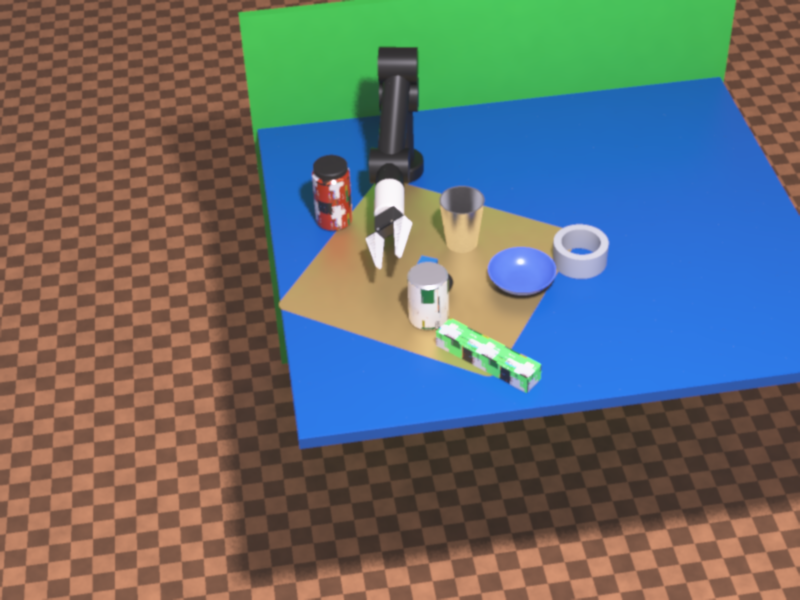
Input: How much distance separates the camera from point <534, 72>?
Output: ~310 cm
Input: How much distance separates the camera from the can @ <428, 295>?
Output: ~254 cm
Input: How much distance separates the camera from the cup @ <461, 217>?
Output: ~269 cm
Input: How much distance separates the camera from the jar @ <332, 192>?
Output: ~275 cm
